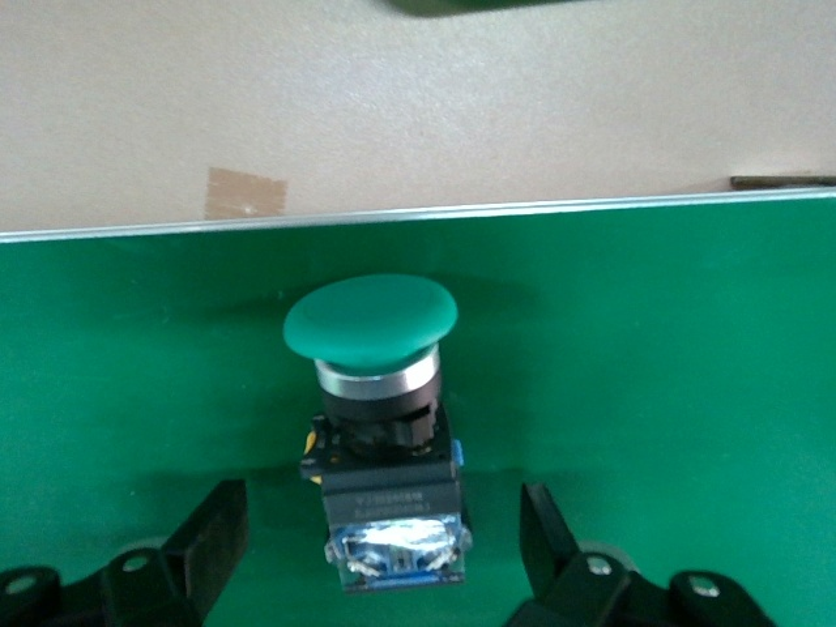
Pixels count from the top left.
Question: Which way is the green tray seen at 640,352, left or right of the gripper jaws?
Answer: right

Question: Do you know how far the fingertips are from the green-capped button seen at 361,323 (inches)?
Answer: 2.9

